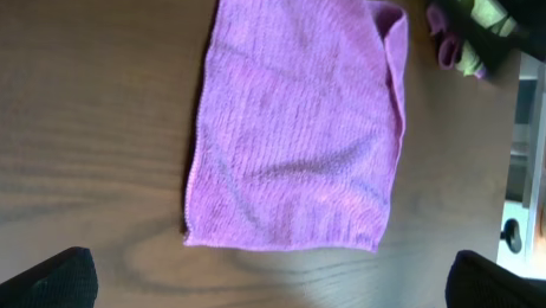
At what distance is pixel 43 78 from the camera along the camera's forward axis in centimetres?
20.1

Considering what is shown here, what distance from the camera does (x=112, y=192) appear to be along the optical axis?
9.35 inches

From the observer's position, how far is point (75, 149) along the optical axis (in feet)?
0.714

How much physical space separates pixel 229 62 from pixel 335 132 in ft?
0.500

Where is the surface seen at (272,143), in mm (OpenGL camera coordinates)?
(-1, 9, -332)

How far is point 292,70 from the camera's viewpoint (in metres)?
0.339

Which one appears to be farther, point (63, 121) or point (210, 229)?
point (210, 229)

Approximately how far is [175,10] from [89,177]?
12.0cm

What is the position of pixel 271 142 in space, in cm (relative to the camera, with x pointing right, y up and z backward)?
(-0.2, 1.0, -33.0)

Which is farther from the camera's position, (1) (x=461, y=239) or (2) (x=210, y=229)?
(1) (x=461, y=239)

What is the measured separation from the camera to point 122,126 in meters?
0.236

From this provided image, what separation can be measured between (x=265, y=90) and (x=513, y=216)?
44.20 inches

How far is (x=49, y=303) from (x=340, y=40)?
0.357 metres

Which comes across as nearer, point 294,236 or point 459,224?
point 294,236

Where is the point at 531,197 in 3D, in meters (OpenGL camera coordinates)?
(0.744, -0.123, -1.116)

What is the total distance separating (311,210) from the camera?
1.241 ft

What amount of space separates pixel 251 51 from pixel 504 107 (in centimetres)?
72.9

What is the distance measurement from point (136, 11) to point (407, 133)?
0.388m

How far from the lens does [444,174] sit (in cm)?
62.0

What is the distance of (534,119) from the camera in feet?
3.692

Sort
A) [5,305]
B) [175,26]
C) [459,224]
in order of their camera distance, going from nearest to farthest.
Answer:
[5,305], [175,26], [459,224]

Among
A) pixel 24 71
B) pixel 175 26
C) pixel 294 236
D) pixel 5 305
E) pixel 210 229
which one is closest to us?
pixel 5 305

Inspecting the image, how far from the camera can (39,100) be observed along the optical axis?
0.201m
